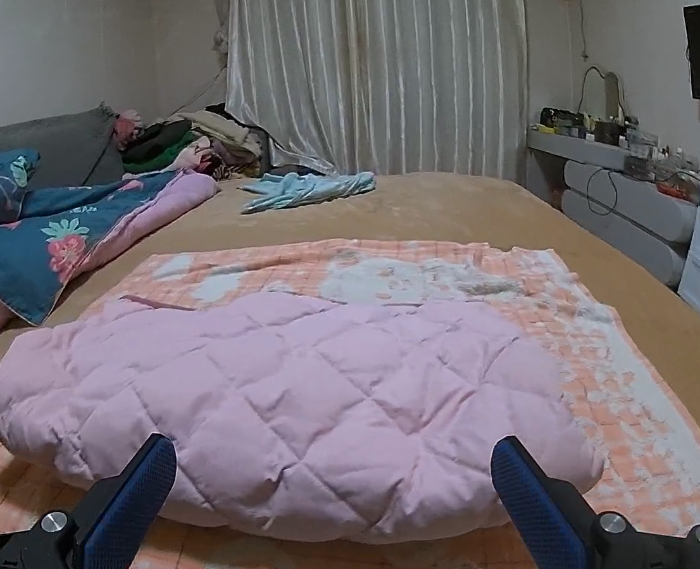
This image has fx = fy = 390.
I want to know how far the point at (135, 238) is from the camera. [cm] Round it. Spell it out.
one hundred eight centimetres
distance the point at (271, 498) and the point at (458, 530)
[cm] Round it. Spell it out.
thirteen centimetres
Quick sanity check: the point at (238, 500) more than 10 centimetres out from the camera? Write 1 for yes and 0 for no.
1
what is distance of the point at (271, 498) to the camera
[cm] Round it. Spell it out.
twenty-two centimetres
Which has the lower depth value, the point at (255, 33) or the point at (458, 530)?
the point at (458, 530)
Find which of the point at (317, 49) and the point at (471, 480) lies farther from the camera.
the point at (317, 49)
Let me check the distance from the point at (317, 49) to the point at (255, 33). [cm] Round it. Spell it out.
forty-nine centimetres
